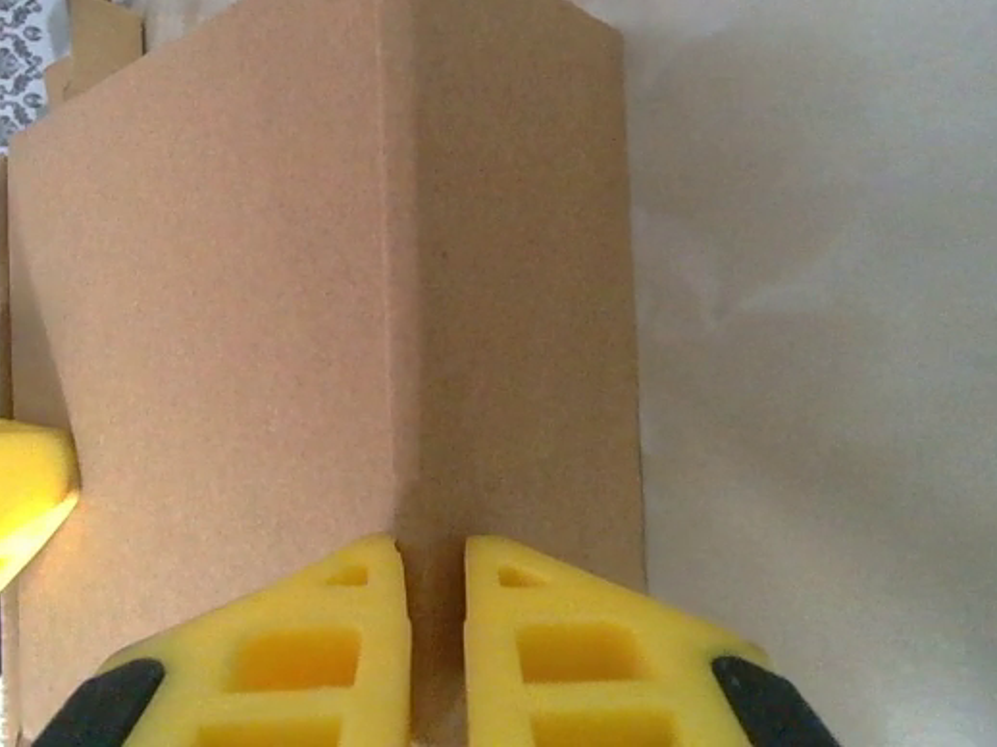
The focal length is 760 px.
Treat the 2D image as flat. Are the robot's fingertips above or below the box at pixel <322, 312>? The robot's fingertips appear below the box at pixel <322, 312> in the 2D image.
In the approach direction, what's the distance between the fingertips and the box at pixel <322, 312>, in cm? 2.2cm from the fingertips.
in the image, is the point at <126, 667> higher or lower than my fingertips In the image, the point at <126, 667> appears lower than the fingertips.
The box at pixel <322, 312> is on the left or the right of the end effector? Left!
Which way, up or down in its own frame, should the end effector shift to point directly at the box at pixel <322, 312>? Go up.
